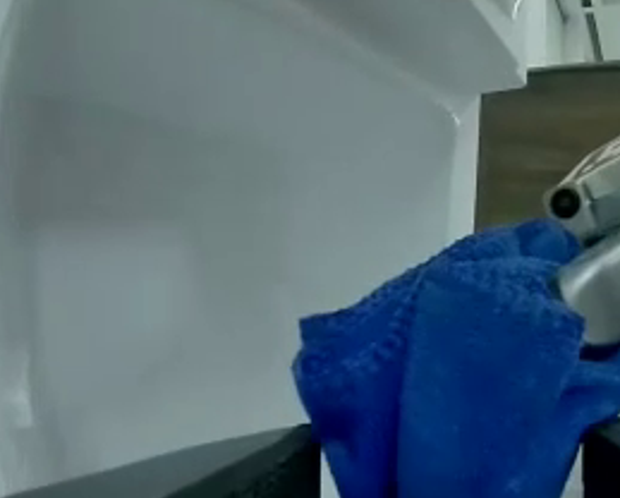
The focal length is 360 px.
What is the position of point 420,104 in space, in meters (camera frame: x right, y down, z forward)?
(0.064, -0.091, 0.209)

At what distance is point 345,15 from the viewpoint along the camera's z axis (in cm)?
15.0

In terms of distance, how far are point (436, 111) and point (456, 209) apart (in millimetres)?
69

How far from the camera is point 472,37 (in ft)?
0.55

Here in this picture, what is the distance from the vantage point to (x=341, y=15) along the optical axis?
0.491ft

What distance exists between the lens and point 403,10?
0.501 feet

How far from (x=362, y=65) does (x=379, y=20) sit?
2.5 cm

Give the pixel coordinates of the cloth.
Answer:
[456, 427]

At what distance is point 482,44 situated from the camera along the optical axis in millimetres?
173

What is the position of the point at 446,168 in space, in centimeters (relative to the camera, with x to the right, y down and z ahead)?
(8.9, -5.5, 22.8)

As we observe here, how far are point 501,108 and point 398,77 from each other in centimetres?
82.9

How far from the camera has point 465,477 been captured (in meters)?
0.06

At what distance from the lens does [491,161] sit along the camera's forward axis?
2.794 ft

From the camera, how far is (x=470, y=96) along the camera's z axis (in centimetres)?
22.8

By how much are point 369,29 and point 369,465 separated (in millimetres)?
177
